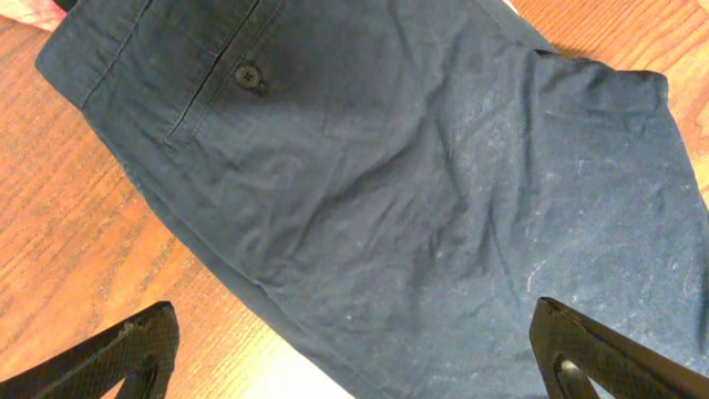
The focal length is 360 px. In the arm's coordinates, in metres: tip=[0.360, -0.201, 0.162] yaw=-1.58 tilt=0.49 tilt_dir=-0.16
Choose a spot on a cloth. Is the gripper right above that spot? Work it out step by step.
Cloth: at (412, 175)
Where the gripper would land: (333, 261)
Error right in the picture ≈ 0.053 m
Error up in the picture ≈ 0.059 m
Picture right, in the arm's axes = (cos(yaw), sin(yaw)) = (cos(-1.58), sin(-1.58)) = (-0.009, -1.000)
Picture up, in the arm's axes = (-sin(yaw), cos(yaw)) = (1.000, -0.009)
Move = error right * picture right + error up * picture up = 0.053 * (-0.009, -1.000) + 0.059 * (1.000, -0.009) = (0.059, -0.054) m
New position = tip + move = (0.360, -0.201) + (0.059, -0.054) = (0.419, -0.255) m
Length of the move = sqrt(0.059^2 + (-0.054)^2) = 0.080 m
Lined up (within 0.02 m)? 0.080 >= 0.02, so no
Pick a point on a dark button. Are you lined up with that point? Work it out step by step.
Dark button: at (247, 72)
Where the gripper would land: (333, 261)
Error right in the picture ≈ -0.059 m
Error up in the picture ≈ 0.124 m
Picture right, in the arm's axes = (cos(yaw), sin(yaw)) = (cos(-1.58), sin(-1.58)) = (-0.009, -1.000)
Picture up, in the arm's axes = (-sin(yaw), cos(yaw)) = (1.000, -0.009)
Move = error right * picture right + error up * picture up = -0.059 * (-0.009, -1.000) + 0.124 * (1.000, -0.009) = (0.125, 0.058) m
New position = tip + move = (0.360, -0.201) + (0.125, 0.058) = (0.485, -0.143) m
Length of the move = sqrt(0.125^2 + 0.058^2) = 0.138 m
Lined up (within 0.02 m)? 0.138 >= 0.02, so no
